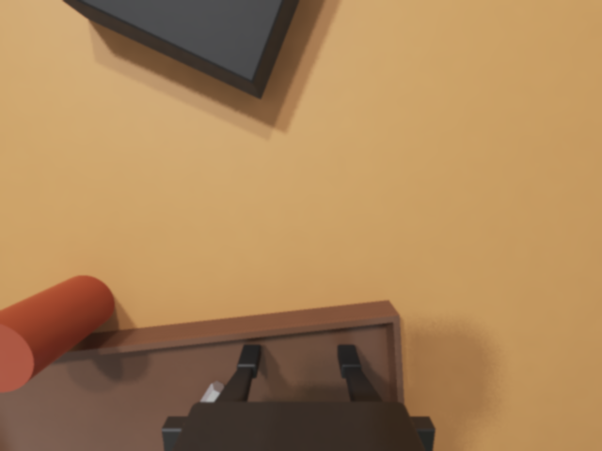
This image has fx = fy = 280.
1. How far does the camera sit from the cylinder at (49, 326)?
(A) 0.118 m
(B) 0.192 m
A
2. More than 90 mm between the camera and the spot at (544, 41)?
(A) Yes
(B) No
A
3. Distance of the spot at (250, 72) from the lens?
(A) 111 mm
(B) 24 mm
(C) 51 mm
A
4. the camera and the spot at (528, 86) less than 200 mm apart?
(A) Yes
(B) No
A
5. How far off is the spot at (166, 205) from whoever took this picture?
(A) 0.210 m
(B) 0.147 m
B
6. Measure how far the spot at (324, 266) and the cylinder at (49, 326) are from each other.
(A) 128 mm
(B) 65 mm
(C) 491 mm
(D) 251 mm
A
